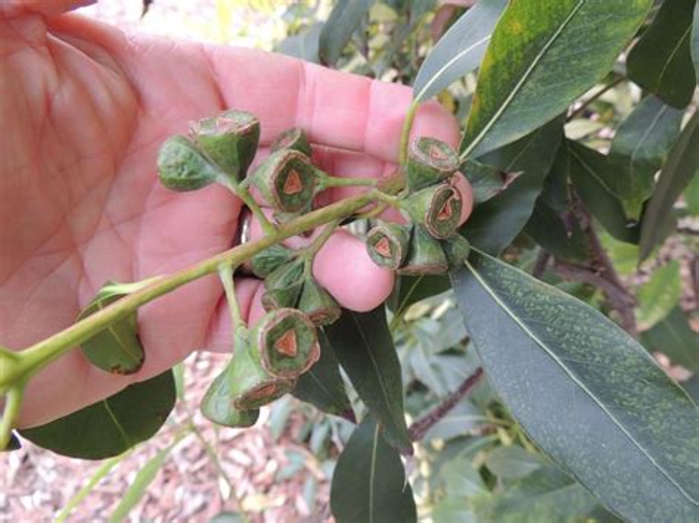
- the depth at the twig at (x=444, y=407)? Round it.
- 37 centimetres
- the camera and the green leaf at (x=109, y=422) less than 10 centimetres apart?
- no
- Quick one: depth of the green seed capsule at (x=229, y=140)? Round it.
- 27 centimetres
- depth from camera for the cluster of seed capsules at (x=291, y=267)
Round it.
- 29 centimetres
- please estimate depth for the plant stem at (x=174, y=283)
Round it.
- 25 centimetres
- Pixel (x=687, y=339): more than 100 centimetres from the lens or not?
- no
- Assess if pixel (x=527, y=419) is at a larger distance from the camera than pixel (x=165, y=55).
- no
